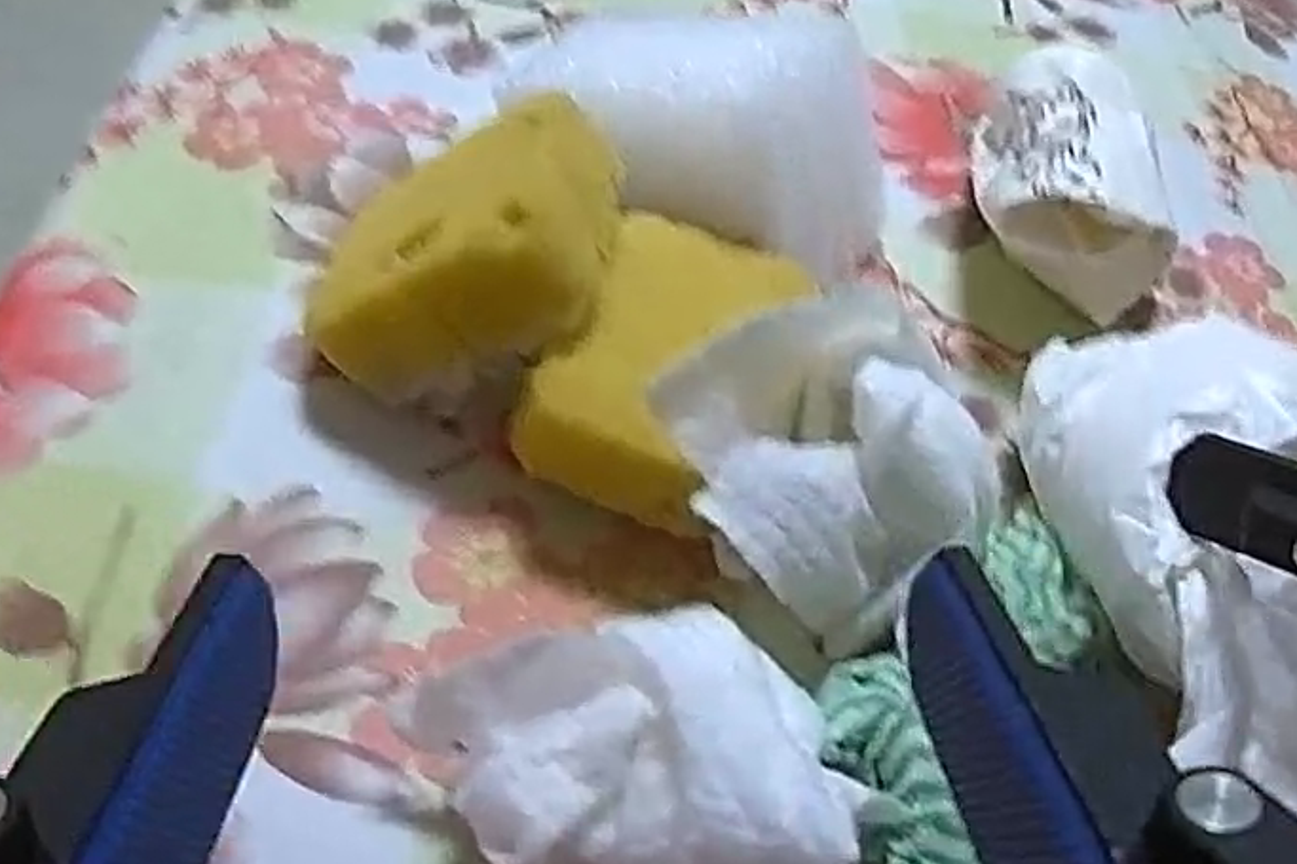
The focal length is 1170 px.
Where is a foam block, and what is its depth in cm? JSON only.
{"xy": [714, 116], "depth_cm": 25.5}
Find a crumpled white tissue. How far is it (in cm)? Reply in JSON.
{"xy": [656, 741], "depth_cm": 16.1}
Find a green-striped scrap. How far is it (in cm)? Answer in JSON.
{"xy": [901, 802], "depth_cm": 16.7}
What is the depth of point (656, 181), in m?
0.257
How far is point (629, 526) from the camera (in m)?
0.236
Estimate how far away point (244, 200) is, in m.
0.292
